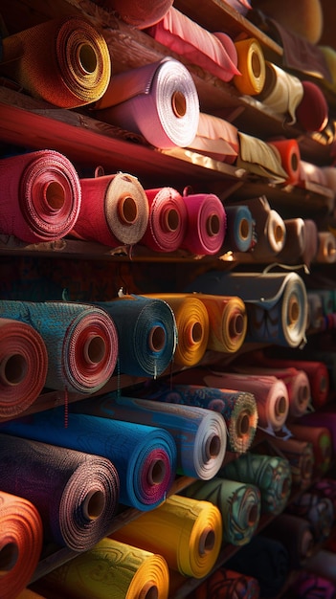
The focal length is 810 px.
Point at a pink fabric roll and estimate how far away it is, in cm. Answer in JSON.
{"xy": [197, 44], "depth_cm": 191.2}
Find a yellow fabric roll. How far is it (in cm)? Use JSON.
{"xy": [179, 534], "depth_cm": 190.7}
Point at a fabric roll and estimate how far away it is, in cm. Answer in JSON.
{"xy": [174, 420], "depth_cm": 188.8}
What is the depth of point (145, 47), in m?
1.828
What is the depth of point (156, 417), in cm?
190.7
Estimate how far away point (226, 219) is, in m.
2.119
